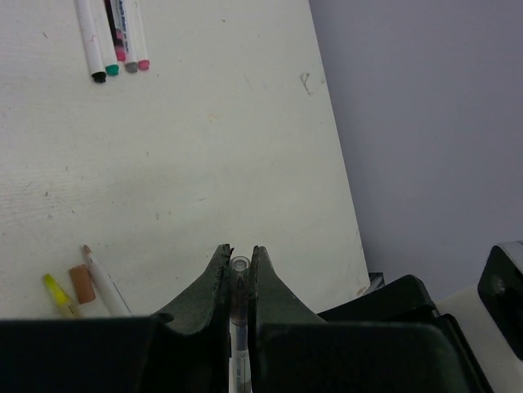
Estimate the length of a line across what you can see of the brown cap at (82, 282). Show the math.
True size ≈ 3.0 cm
Edge pixels: (77, 266), (88, 301)
Apparent size = √((88 − 77)² + (301 − 266)²) = 37 px
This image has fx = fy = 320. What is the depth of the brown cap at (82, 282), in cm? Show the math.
Distance from the camera = focal length × true size / apparent size = 320 × 3.0 / 37 = 25.9 cm
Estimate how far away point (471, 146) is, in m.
0.589
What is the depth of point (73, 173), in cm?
27.2
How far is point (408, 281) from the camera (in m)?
0.178
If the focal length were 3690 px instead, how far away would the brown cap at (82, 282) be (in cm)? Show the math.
Distance from the camera = focal length × true size / apparent size = 3690 × 3.0 / 37 = 299.2 cm
